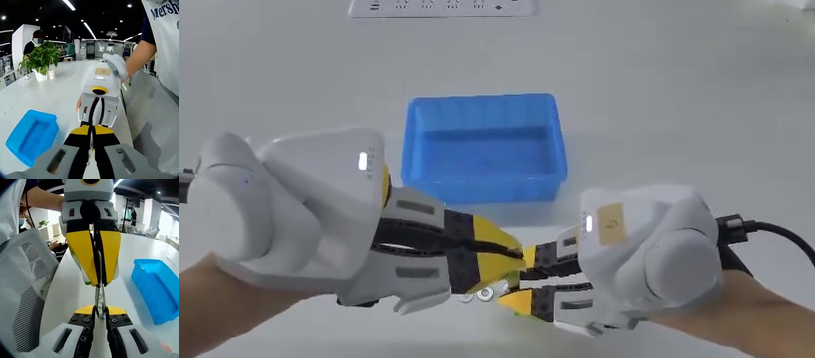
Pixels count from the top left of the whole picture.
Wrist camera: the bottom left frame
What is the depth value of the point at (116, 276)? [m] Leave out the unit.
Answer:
0.062
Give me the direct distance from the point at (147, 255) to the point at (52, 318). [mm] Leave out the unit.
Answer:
433
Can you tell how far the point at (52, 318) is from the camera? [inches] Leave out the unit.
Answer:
4.6
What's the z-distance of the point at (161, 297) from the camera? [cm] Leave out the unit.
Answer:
8.5
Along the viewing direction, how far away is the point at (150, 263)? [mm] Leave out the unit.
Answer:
178
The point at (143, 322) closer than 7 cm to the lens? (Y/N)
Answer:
N
